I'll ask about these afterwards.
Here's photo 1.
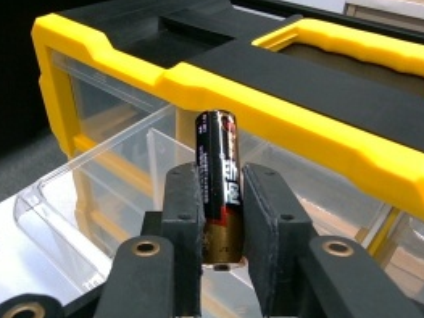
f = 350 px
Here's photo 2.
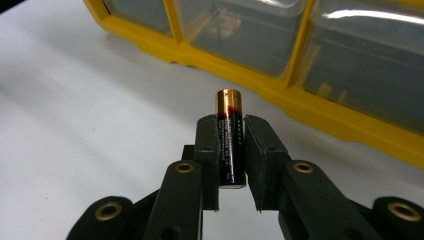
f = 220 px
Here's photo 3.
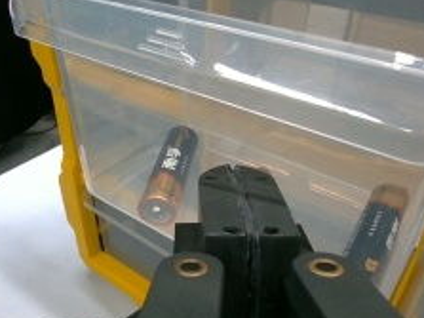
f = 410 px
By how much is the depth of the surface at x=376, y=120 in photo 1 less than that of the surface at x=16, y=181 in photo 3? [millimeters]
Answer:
358
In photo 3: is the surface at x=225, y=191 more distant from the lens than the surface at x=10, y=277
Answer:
no
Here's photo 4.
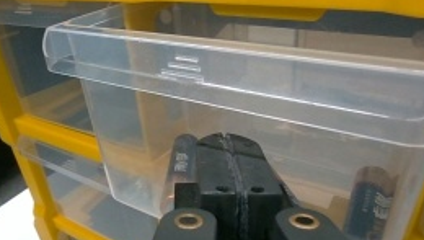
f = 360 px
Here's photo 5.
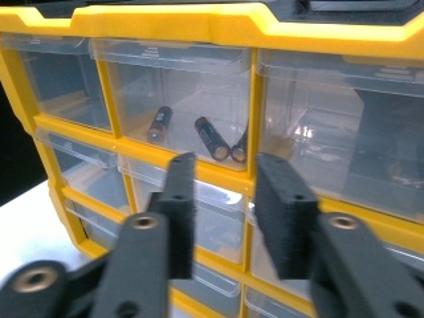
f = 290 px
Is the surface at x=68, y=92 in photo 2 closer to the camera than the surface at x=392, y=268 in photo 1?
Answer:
no
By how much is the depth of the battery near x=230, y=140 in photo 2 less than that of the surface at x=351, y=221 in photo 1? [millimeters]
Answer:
82
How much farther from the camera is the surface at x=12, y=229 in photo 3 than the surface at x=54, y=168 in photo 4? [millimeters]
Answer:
217
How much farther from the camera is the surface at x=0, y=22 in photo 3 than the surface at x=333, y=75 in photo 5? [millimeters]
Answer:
1057
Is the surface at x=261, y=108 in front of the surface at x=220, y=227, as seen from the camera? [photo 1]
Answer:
no
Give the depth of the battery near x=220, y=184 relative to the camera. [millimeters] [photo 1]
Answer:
101
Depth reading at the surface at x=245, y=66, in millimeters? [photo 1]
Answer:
191
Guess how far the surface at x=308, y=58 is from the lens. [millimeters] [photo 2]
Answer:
153
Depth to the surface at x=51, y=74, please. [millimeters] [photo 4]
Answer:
209
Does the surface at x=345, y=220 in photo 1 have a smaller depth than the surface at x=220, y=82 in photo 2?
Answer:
yes
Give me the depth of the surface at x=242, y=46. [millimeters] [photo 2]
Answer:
185
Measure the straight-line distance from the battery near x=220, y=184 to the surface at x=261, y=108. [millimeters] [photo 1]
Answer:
70
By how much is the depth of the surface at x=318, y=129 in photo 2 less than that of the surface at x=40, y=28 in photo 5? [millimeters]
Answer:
28
